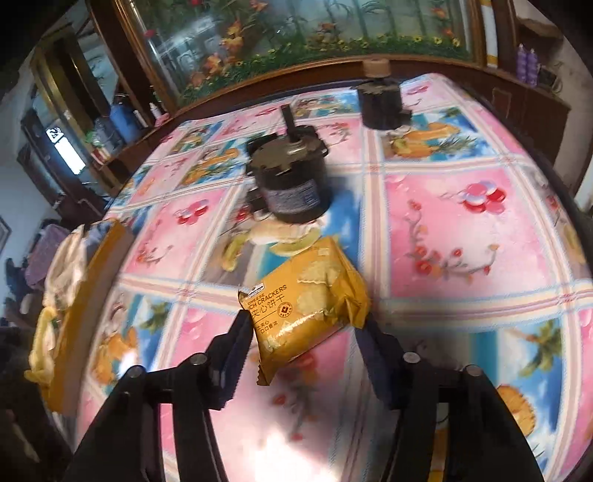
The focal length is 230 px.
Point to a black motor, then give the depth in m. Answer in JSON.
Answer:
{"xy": [293, 185], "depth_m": 0.155}

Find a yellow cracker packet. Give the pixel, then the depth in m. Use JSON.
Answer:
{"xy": [308, 297], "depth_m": 0.110}

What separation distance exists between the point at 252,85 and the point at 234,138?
0.922 meters

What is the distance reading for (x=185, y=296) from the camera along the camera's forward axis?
17.5 centimetres

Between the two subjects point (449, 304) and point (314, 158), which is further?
point (314, 158)

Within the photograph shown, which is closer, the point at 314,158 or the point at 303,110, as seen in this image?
the point at 314,158

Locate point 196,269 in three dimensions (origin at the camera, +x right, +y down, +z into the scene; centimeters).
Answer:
(-9.5, 1.3, 19.0)

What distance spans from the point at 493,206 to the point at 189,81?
1584mm

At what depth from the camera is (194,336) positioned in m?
0.151

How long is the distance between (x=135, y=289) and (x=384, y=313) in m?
0.247

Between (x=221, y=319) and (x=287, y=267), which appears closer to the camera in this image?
(x=287, y=267)

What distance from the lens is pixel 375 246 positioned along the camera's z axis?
0.156 metres

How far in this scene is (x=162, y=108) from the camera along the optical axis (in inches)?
42.72

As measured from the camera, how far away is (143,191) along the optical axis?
0.358 meters

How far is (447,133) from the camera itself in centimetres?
20.2

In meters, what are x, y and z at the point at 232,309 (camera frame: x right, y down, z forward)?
(-0.051, 0.039, 0.157)

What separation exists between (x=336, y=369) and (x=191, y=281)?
14.0 cm

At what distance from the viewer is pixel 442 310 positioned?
0.117 meters

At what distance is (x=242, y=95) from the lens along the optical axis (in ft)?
3.274
